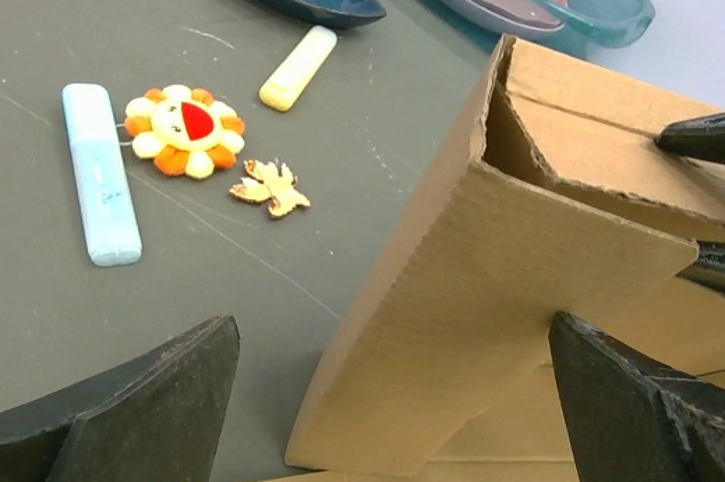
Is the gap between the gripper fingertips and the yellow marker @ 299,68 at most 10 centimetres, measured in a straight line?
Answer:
no
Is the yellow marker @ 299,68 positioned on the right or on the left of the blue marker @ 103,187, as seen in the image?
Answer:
right
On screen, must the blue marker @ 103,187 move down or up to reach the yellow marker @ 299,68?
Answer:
up
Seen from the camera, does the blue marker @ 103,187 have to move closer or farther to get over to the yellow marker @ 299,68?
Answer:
farther
